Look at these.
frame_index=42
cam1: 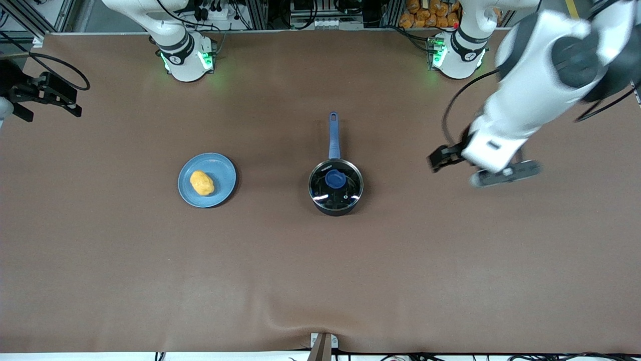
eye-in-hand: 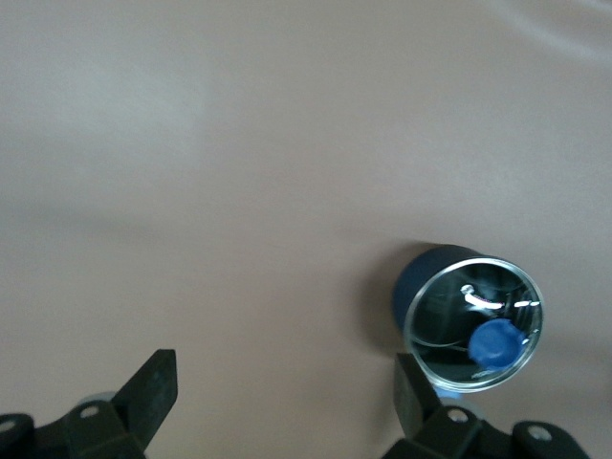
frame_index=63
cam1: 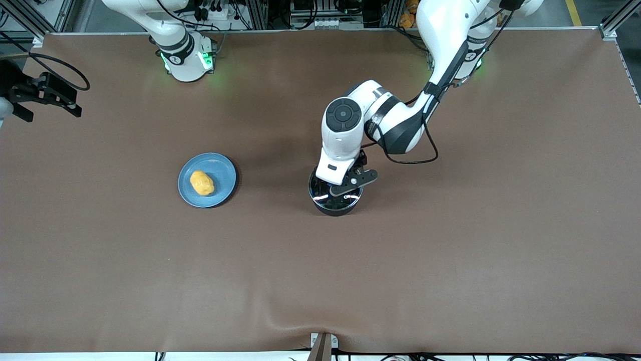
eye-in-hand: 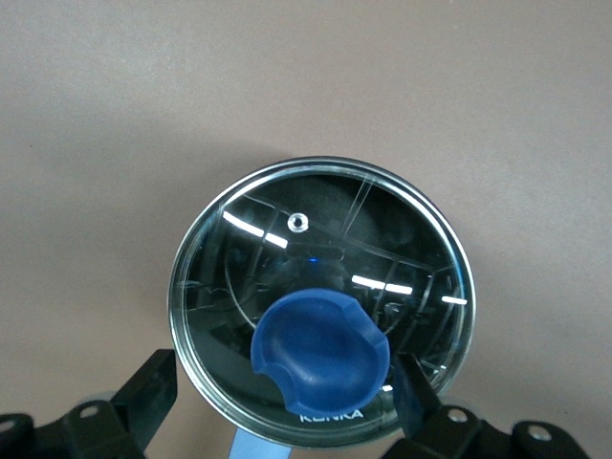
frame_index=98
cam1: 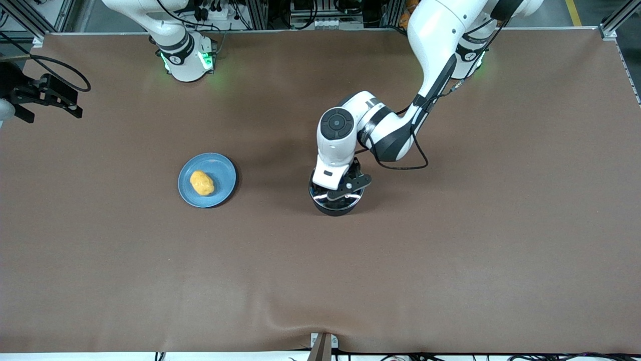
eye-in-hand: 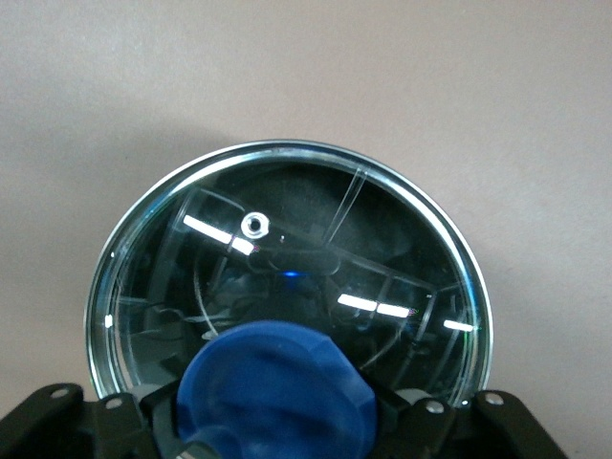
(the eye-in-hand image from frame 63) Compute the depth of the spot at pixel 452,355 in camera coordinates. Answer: About 20.0 centimetres.
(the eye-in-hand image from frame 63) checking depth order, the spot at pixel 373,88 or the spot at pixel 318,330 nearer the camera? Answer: The spot at pixel 318,330 is the nearer one.
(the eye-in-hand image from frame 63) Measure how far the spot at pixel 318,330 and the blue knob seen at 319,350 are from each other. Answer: It's about 0.9 centimetres.
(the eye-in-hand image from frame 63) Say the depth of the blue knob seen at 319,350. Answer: The depth is 15.2 centimetres.
